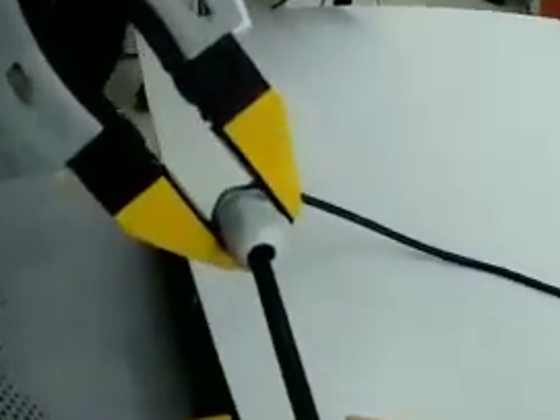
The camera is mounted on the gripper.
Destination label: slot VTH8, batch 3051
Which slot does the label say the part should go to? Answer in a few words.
Slot VTH8
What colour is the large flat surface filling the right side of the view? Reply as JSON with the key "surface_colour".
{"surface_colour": "white"}
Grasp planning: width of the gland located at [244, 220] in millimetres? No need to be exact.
roughly 20 millimeters
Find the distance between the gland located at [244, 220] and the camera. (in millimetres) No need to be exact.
roughly 136 millimeters
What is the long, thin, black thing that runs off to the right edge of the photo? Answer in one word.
Cable
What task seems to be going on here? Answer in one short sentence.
A gripper is handling a pale cone-shaped part with a black cable coming out of it.
